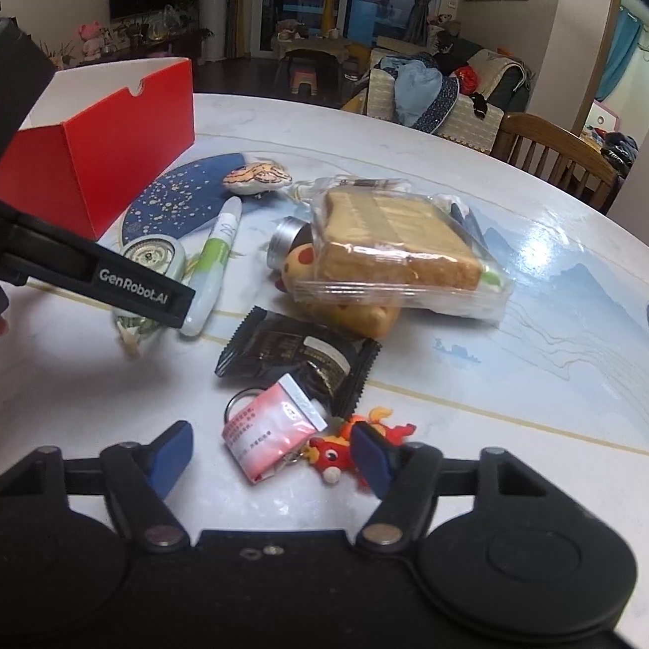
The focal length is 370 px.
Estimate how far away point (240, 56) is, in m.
3.660
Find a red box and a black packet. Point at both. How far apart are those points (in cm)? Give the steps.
Red box: pixel (106, 127), depth ≈ 23.5 cm
Black packet: pixel (272, 345), depth ≈ 19.0 cm
Gap in the image plane ≈ 21.5 cm
Depth gap = 23.5 - 19.0 = 4.5 cm
Distance = √(gap in the image plane² + depth gap²) = √(21.5² + 4.5²) = 22.0 cm
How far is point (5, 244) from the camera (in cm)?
10.3
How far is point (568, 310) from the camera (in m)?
0.268
